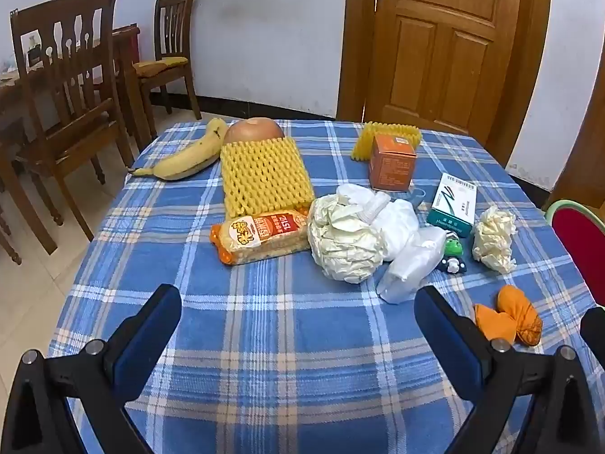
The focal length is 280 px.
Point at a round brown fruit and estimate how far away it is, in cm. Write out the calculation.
Pixel: (254, 130)
Edge pixels: (226, 131), (280, 127)
Span in pixels = √((280 - 226)² + (131 - 127)²) = 54 px
True span ≈ 6.0 cm
Distance = focal length · true span / span in pixels = 280 · 6.0 / 54 = 31.1 cm
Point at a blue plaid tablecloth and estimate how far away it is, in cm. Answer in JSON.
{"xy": [285, 342], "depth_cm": 17.5}
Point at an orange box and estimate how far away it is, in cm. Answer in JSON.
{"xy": [391, 164], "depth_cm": 28.5}
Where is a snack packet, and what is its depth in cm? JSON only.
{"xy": [260, 240], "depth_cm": 22.0}
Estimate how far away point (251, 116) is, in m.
1.722
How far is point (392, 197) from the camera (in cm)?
30.0
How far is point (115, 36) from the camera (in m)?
0.793
